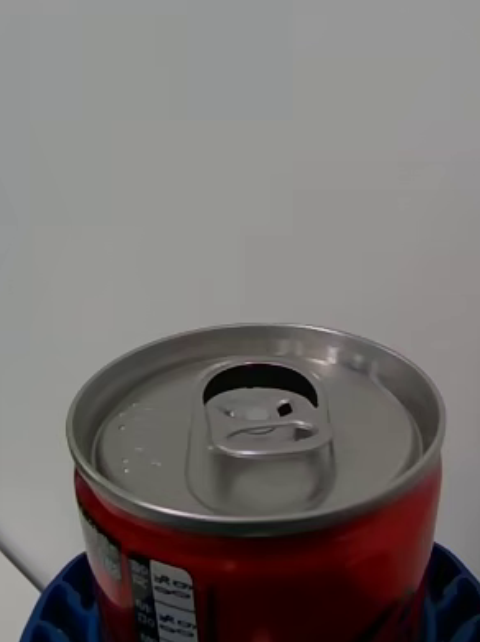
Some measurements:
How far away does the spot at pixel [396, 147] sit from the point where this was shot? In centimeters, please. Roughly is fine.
20 cm.
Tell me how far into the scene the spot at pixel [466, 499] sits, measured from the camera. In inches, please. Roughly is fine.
8 in.
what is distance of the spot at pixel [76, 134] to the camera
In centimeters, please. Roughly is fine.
33 cm.
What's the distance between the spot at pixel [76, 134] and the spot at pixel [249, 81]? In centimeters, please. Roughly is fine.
13 cm.
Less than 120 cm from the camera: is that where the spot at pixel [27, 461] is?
Yes.
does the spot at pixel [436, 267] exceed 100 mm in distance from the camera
Yes.
